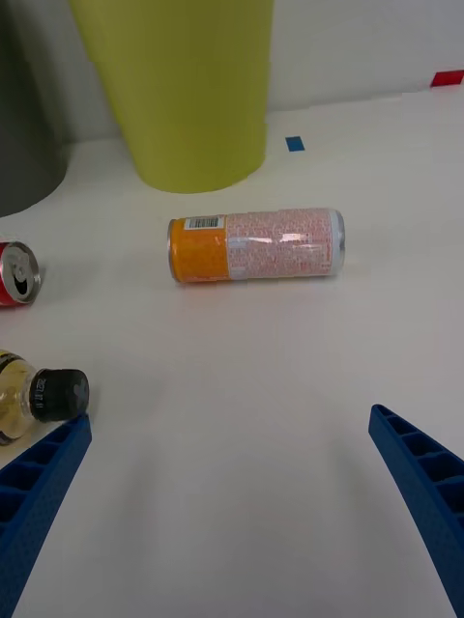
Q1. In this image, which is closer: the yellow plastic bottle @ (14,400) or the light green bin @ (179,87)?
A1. the yellow plastic bottle

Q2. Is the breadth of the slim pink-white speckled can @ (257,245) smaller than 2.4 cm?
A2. no

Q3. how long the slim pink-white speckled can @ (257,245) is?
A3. 13.1 cm

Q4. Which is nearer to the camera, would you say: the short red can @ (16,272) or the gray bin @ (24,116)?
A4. the short red can

